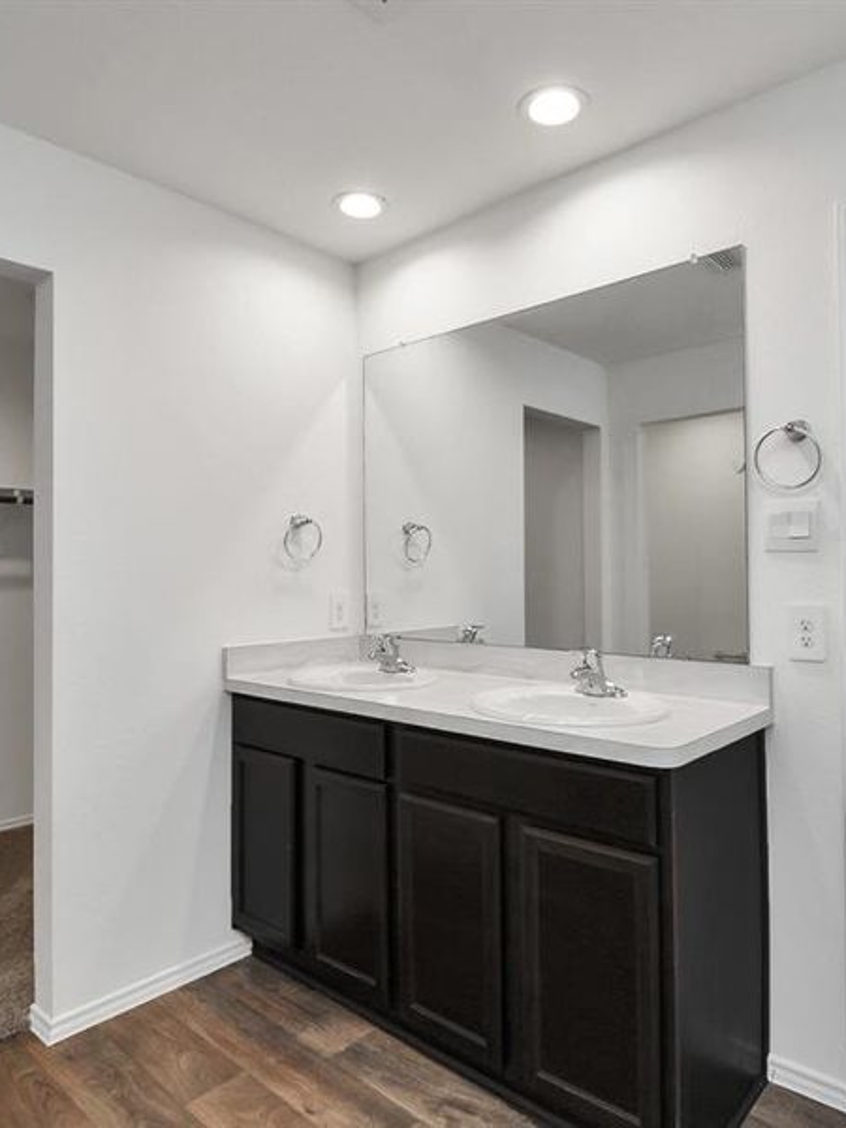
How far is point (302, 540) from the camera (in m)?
2.768
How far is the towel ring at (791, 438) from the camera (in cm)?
185.0
